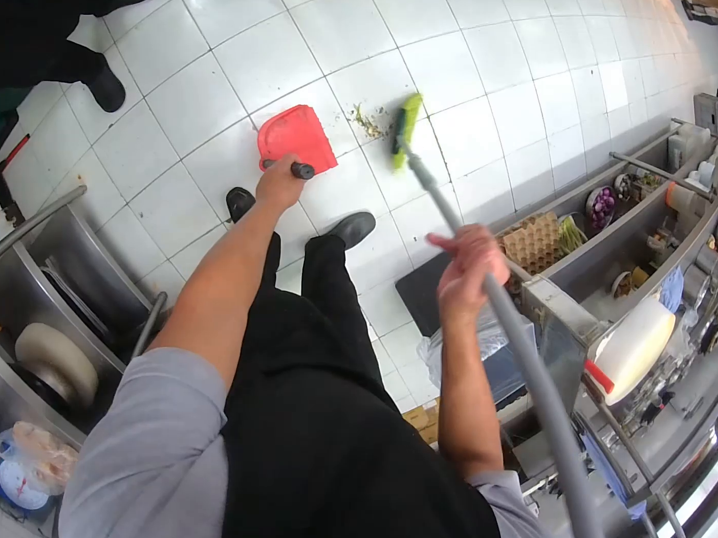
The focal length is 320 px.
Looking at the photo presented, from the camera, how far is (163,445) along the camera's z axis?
0.550 feet

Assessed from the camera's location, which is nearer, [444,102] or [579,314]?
[579,314]

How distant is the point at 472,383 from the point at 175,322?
37.3cm

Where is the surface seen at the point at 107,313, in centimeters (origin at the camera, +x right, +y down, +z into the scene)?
(-102.4, 17.2, 97.3)

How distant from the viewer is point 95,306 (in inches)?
37.97

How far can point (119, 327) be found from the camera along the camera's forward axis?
0.989 meters

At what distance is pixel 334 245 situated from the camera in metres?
1.220

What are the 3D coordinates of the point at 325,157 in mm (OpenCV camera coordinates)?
(-122, -419, 1125)

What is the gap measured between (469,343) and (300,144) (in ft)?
3.088

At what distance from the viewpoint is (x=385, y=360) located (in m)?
1.702

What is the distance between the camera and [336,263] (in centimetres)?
111.9

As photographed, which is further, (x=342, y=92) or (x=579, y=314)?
(x=342, y=92)

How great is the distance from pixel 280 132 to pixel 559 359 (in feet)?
4.111

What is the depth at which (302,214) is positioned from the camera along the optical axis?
122.4 centimetres

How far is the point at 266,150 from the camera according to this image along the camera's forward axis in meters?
1.004

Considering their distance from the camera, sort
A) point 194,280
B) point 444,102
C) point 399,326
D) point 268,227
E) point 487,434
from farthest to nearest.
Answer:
point 399,326, point 444,102, point 268,227, point 487,434, point 194,280

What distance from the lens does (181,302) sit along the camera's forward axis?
1.003 ft

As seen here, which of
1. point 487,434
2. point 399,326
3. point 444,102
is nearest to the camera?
point 487,434

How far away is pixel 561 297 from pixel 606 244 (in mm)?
489

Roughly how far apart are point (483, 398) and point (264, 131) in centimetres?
99.7

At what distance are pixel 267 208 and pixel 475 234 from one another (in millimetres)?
326

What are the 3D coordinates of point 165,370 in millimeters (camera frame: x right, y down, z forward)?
(-156, 81, 210)
